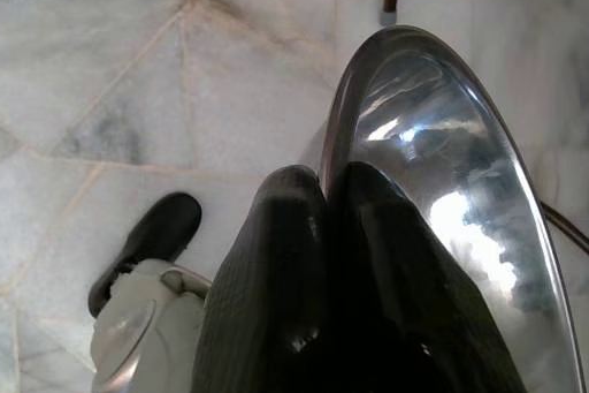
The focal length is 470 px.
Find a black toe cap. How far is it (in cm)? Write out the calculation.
Location: (148, 237)
Edges: (91, 313), (194, 198)
Apparent size = sqrt((194 - 91)^2 + (313 - 198)^2) = 154 px
Physical size ≈ 19.5 cm
Distance from the camera = focal length * physical size / apparent size = 470 * 19.5 / 154 = 59.5 cm
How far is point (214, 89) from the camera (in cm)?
66.6
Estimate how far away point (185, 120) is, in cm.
65.2
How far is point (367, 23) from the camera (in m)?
0.750
